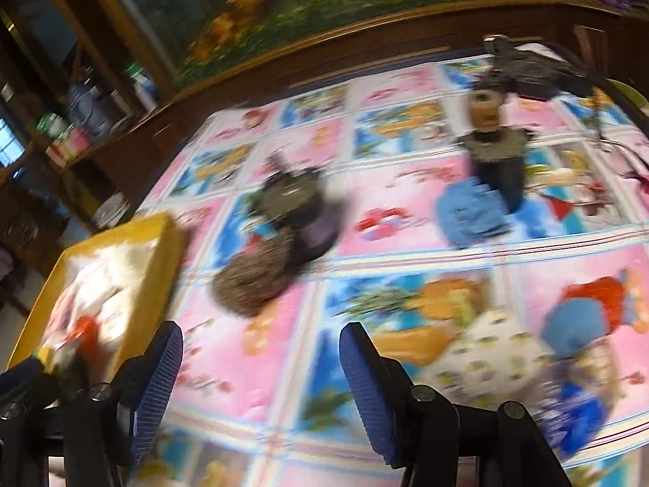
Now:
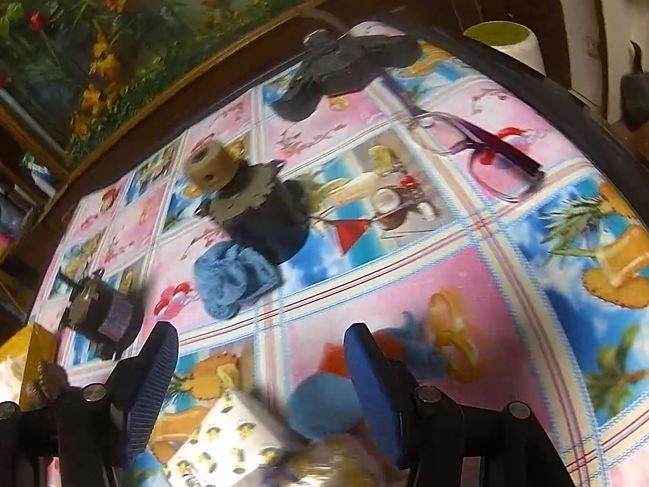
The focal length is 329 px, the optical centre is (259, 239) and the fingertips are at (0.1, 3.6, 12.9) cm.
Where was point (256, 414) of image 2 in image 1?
[527, 326]
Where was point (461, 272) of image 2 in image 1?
[636, 259]
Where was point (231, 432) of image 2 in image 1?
[506, 341]
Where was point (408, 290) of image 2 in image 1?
[606, 261]
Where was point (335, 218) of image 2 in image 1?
[547, 193]
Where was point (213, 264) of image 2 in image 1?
[475, 192]
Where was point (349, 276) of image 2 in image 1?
[567, 239]
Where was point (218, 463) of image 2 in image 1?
[495, 370]
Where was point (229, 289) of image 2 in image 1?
[483, 219]
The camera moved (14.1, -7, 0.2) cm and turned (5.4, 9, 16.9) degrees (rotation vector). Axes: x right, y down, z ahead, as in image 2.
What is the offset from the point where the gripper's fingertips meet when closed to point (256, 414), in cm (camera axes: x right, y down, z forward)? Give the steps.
In image 1: (527, 326)
Lens distortion: too large to triangulate
Estimated depth ≈ 15.3 cm
Right of the camera ≈ -0.1 cm
Down from the camera ≈ 9.0 cm
From the fingertips = (right, down, depth) - fingertips = (-0.1, 9.0, 15.3) - (0.1, 3.6, 12.9) = (-0.2, 5.4, 2.4) cm
Is that point where the fingertips would close? no
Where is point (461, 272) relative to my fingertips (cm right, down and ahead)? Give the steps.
In image 1: (636, 259)
Lens distortion: too large to triangulate
Estimated depth ≈ 15.8 cm
Right of the camera ≈ 11.3 cm
Down from the camera ≈ 1.8 cm
From the fingertips = (right, down, depth) - fingertips = (11.3, 1.8, 15.8) - (0.1, 3.6, 12.9) = (11.2, -1.8, 2.9) cm
Is that point where the fingertips would close? no
